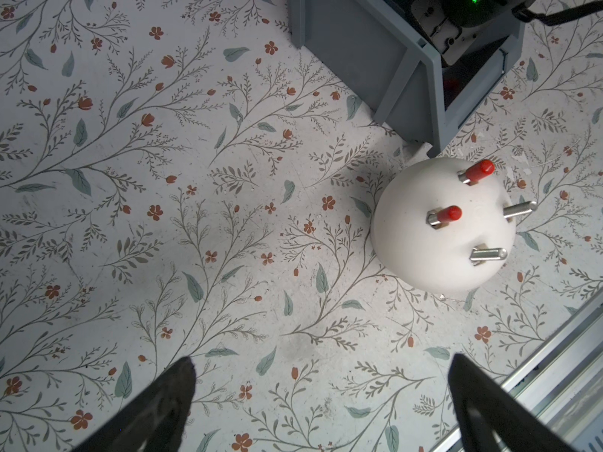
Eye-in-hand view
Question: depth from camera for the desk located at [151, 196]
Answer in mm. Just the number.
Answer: 304

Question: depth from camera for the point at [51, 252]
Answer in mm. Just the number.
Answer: 297

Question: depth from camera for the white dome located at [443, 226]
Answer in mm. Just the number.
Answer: 183

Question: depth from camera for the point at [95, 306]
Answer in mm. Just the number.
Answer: 289

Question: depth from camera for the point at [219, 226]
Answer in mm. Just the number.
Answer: 299

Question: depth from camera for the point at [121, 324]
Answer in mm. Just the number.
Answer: 287

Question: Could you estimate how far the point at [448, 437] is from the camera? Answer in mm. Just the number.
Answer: 268

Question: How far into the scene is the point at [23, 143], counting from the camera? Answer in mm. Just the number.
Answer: 313

